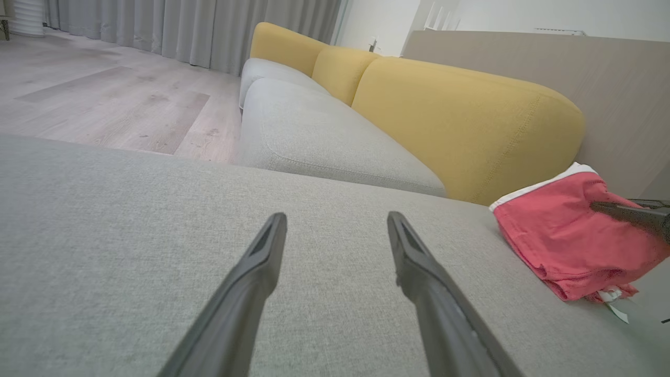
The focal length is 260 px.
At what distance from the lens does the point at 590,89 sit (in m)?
0.744

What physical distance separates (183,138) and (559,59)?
1.554 meters

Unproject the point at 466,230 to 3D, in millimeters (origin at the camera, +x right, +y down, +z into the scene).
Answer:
(203, 46, 394)

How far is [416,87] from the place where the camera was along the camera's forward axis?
3.397 feet

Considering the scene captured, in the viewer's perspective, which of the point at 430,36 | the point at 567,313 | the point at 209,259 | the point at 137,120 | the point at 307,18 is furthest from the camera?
the point at 307,18

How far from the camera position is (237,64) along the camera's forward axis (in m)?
3.107

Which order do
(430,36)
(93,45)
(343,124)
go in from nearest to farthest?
(343,124) < (430,36) < (93,45)

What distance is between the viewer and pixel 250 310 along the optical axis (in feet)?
0.232

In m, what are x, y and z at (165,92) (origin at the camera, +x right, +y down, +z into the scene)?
(-1.178, -0.748, 1.739)

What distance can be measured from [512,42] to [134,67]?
2646mm

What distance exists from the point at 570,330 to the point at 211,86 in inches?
108.32

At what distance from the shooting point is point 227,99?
2.089 metres

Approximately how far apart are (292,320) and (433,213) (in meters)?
0.308

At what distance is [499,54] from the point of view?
3.461 feet

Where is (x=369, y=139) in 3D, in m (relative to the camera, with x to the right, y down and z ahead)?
(0.108, -0.191, 0.800)

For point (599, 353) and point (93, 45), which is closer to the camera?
point (599, 353)

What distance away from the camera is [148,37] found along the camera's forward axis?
2739 mm

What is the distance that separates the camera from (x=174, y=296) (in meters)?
0.160

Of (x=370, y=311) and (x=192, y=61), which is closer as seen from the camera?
(x=370, y=311)

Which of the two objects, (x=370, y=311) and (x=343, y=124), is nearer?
(x=370, y=311)

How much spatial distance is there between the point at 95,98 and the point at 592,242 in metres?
1.958

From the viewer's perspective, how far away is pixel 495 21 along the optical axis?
139.7 centimetres

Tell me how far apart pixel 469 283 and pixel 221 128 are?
153.9 centimetres
